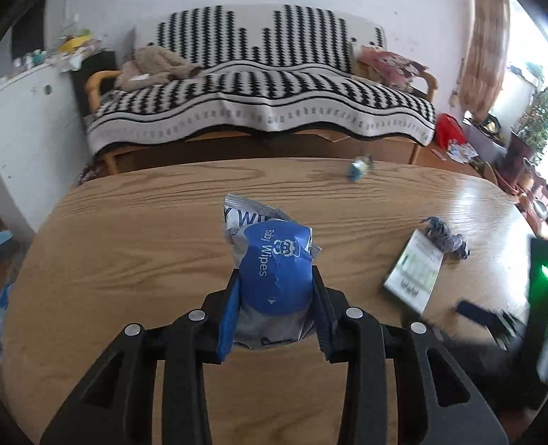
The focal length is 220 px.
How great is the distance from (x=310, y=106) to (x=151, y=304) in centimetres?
80.1

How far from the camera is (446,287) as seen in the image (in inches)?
7.75

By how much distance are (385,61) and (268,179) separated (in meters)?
1.149

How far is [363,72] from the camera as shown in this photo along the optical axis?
0.994m

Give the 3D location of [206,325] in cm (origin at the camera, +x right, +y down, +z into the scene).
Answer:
(-2.6, 3.9, 7.3)

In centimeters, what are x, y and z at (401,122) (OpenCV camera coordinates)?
(58.7, -45.7, 80.1)

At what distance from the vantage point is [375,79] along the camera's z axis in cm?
93.7

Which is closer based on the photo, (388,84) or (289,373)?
(289,373)

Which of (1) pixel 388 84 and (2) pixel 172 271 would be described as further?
(1) pixel 388 84

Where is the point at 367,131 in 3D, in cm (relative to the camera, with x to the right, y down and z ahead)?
(40.2, -38.9, 81.1)

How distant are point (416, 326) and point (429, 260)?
19.5 cm

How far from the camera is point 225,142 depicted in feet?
3.097

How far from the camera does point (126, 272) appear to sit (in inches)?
7.87

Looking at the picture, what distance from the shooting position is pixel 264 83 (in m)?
0.695

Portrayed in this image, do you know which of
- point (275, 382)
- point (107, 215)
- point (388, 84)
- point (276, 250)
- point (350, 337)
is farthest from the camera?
point (388, 84)

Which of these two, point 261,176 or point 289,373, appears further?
point 261,176

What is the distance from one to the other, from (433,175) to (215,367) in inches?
19.59

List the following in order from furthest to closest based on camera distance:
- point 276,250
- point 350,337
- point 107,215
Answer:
point 107,215, point 276,250, point 350,337

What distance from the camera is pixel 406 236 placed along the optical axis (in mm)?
252

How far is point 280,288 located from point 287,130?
780 mm

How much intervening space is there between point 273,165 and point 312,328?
0.932 ft

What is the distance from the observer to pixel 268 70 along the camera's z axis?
97.8cm

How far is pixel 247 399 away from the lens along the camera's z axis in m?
0.131
